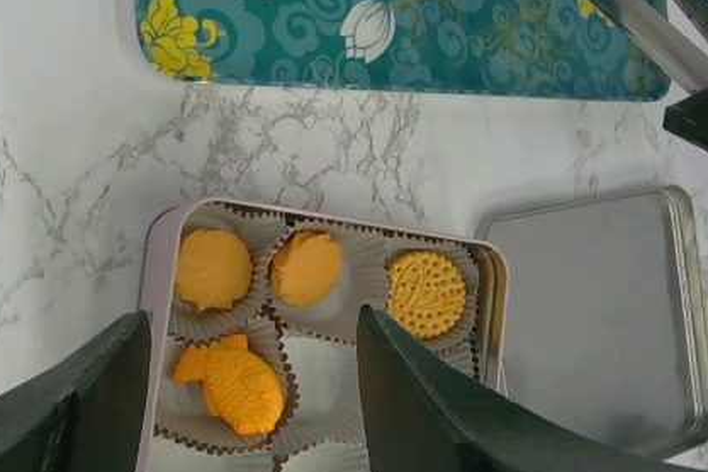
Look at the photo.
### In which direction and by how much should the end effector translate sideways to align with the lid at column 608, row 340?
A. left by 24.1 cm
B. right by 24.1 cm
B

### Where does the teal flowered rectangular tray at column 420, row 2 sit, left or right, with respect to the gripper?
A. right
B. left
A

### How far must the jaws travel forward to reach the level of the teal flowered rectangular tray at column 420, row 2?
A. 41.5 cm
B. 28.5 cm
B

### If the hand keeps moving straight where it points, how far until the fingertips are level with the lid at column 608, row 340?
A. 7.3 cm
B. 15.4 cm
B

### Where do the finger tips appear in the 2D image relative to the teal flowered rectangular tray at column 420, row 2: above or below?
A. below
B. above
A

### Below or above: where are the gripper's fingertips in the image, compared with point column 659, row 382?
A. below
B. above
B

